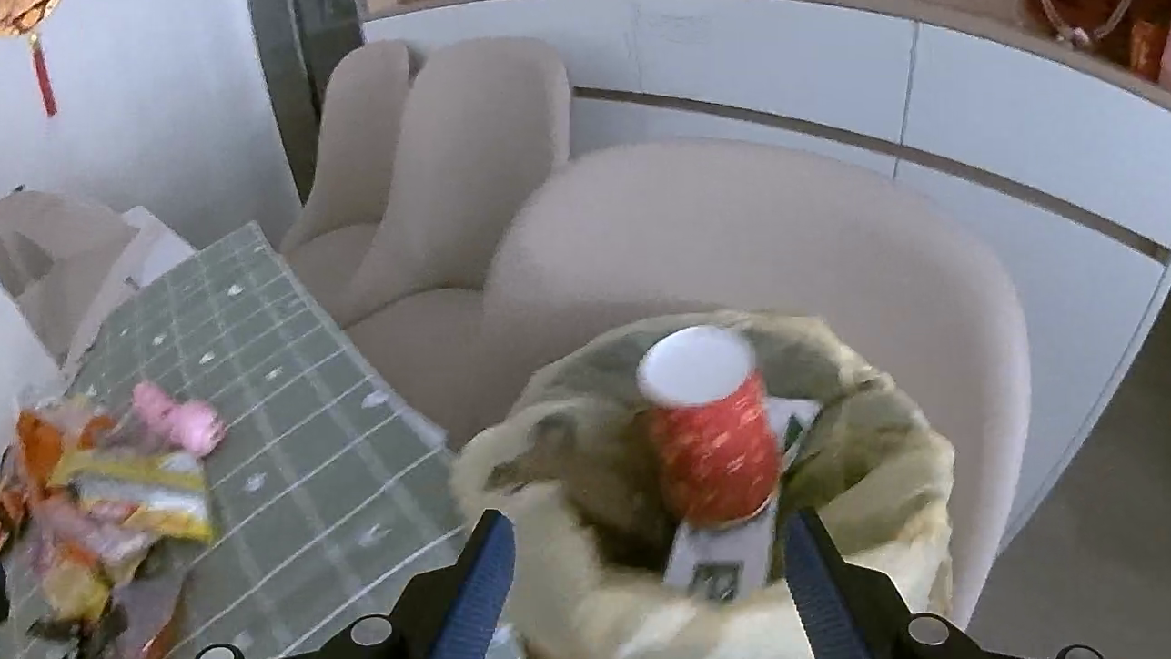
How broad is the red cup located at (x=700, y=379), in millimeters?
Best guess: 54 mm.
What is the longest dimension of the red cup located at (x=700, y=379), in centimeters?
9.9 cm end to end.
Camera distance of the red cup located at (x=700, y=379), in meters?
It's 0.253 m away.
